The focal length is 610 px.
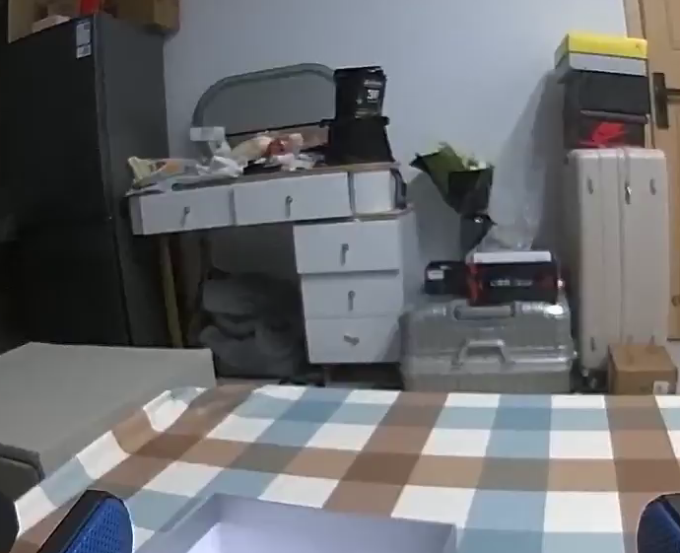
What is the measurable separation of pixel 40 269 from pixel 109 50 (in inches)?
35.10

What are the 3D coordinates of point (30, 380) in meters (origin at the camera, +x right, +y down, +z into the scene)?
(-0.446, 0.141, 0.782)

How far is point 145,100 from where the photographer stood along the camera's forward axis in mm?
2314

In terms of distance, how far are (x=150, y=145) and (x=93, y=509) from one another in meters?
2.44

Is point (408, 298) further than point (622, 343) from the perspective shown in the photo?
Yes

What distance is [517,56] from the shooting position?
2080mm

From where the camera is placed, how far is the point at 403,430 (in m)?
0.65

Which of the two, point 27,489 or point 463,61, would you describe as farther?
point 463,61

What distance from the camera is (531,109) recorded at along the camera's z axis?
2.10 meters

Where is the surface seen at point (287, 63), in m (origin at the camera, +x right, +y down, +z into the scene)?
(-0.218, -0.846, 2.314)

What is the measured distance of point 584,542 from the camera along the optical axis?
400mm

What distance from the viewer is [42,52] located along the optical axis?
2041 mm

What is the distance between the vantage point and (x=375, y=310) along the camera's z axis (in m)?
1.93

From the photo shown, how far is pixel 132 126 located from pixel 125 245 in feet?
1.56

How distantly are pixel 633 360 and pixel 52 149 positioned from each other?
2.11 m

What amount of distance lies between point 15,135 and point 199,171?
845 millimetres

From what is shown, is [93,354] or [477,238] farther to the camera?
[477,238]

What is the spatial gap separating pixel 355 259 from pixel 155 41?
1.34 meters

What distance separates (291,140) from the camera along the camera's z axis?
2084 mm

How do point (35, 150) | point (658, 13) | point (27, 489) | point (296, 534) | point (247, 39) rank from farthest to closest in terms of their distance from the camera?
point (247, 39), point (35, 150), point (658, 13), point (27, 489), point (296, 534)

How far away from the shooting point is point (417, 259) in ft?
6.78

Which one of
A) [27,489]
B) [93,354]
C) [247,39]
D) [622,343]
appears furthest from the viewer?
[247,39]

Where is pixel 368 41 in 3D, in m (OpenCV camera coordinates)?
(0.096, -0.901, 2.215)
